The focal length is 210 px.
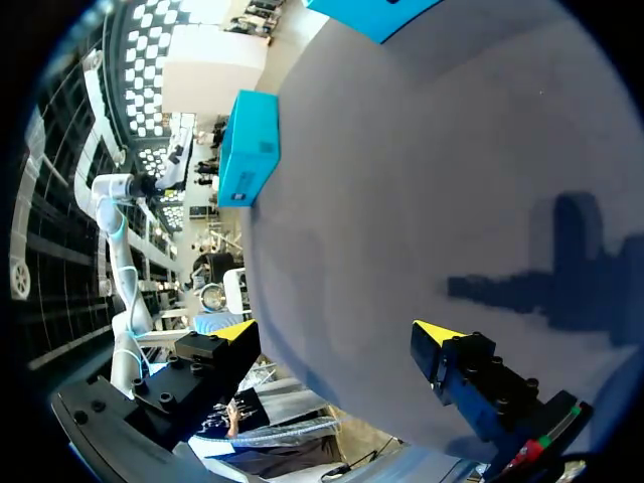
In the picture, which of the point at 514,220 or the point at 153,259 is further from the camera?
the point at 153,259

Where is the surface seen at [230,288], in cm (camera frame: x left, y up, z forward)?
(101.8, -39.8, 185.2)

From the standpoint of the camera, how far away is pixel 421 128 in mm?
205

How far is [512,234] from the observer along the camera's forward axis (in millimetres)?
138

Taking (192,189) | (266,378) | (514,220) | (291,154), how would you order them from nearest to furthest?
(514,220), (291,154), (266,378), (192,189)

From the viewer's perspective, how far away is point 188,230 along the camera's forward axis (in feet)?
20.33

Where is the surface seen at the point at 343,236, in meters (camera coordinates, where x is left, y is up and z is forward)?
(-0.012, 0.016, 0.336)

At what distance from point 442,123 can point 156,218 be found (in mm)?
8644

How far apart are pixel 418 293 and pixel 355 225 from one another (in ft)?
0.44

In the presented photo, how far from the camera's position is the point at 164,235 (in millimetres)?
5831

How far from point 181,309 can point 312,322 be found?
7.44 m

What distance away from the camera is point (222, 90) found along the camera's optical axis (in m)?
3.61

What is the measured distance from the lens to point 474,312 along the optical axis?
170 mm

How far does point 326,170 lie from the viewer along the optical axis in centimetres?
36.4

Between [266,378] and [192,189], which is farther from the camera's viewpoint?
[192,189]

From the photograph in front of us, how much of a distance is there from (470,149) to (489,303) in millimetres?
151

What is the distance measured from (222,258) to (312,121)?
2.76 metres

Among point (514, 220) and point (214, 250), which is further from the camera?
point (214, 250)

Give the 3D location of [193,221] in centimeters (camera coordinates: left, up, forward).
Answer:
(505.2, 90.5, 627.3)

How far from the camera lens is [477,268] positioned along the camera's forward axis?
16.9 centimetres

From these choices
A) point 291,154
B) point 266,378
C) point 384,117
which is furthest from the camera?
point 266,378

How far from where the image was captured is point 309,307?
44.3cm

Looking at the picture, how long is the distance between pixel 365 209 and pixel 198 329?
3.26 m
